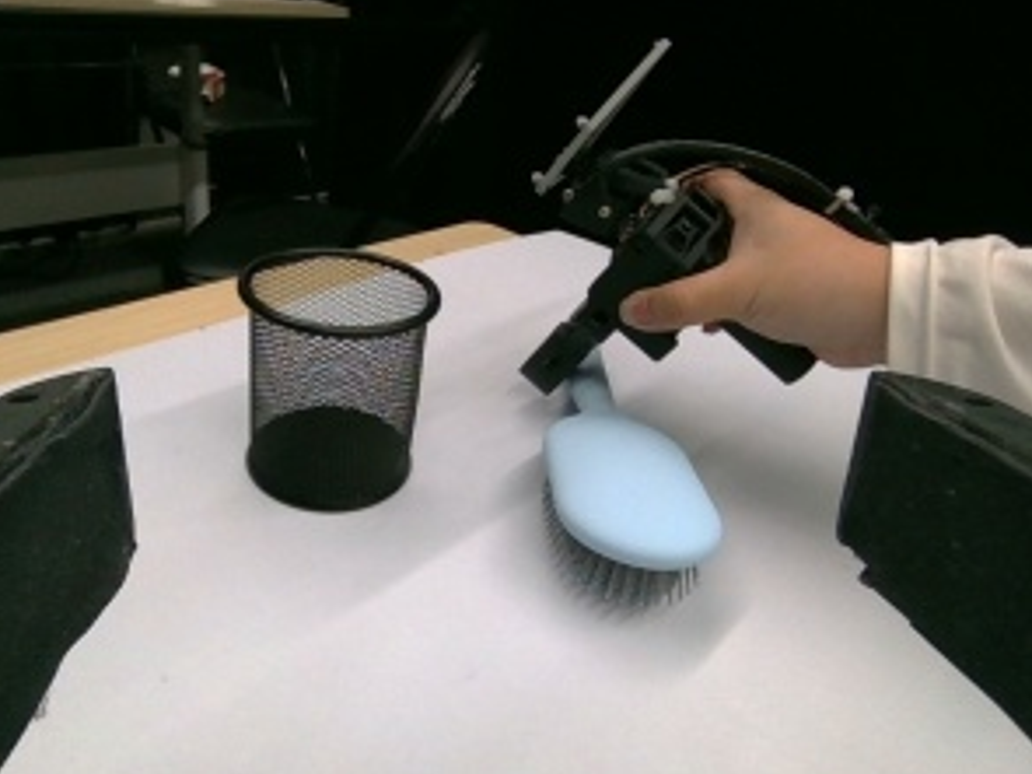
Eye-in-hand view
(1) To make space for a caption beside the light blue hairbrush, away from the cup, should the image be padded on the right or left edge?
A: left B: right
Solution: B: right
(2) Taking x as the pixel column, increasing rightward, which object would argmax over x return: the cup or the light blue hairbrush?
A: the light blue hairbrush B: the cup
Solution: A: the light blue hairbrush
